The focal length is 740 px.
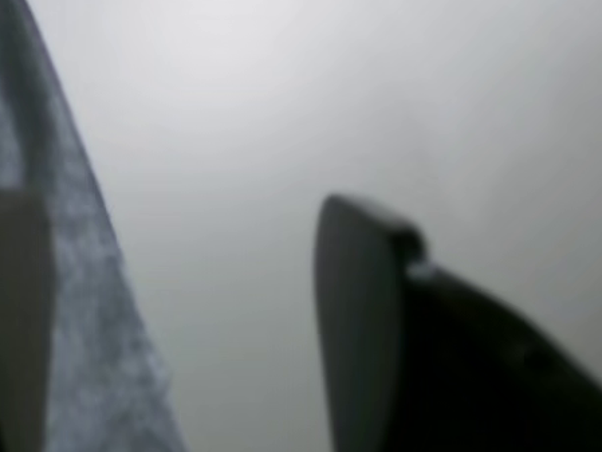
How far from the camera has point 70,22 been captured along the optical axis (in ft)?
0.812

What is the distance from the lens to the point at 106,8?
0.259 meters

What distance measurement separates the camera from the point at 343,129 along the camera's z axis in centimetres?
31.2

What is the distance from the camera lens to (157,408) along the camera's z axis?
0.229 metres

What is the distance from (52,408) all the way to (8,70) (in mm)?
106

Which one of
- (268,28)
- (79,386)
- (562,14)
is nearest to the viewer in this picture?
(79,386)

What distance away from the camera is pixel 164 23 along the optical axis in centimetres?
27.2

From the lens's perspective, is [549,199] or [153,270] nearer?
[153,270]

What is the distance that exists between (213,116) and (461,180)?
0.124m

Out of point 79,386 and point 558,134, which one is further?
point 558,134

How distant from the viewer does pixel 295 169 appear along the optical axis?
11.48 inches

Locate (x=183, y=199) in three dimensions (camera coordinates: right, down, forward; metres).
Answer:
(-0.042, -0.009, 0.258)

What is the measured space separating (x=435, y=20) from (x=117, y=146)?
0.180m

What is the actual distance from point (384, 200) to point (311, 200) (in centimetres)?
3.6

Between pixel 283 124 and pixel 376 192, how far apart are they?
4.9 cm

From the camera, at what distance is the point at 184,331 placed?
9.63 inches

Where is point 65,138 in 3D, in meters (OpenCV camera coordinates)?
(-0.076, -0.028, 0.230)

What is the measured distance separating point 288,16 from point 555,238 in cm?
16.3

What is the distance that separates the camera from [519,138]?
37.2 centimetres

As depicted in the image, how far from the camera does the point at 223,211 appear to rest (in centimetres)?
26.7

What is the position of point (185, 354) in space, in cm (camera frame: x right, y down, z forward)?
(-3.9, 4.3, 24.2)

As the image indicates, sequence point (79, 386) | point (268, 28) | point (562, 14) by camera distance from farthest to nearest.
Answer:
point (562, 14)
point (268, 28)
point (79, 386)

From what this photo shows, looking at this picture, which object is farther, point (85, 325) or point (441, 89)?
point (441, 89)
